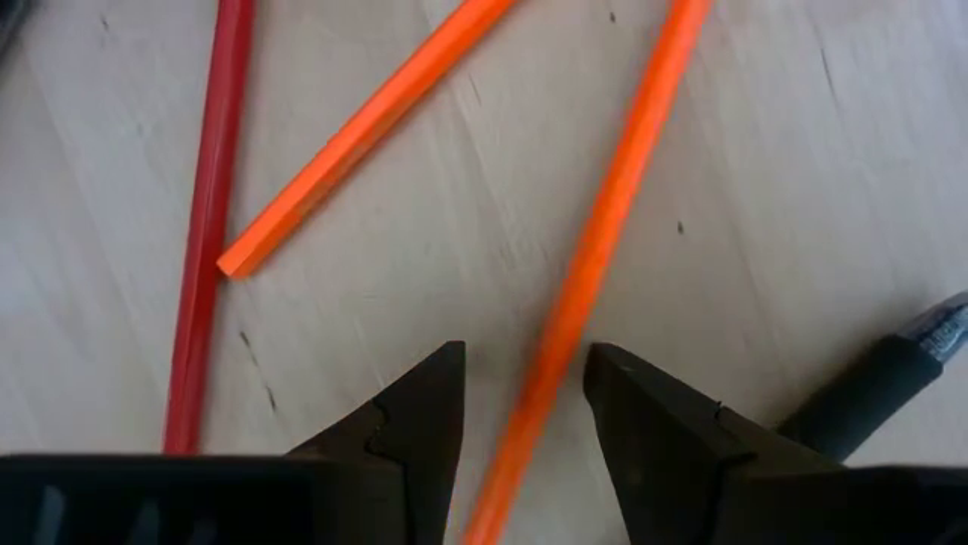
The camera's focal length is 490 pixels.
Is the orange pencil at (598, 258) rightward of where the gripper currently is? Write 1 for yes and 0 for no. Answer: 1
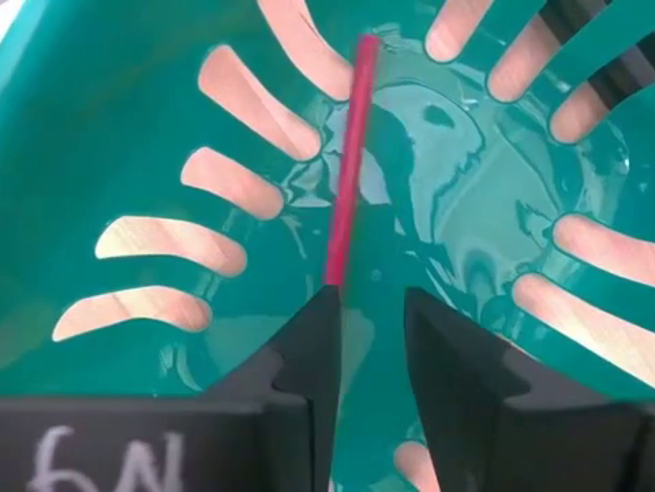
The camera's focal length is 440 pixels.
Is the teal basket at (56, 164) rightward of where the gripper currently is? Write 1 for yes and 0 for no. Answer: 0
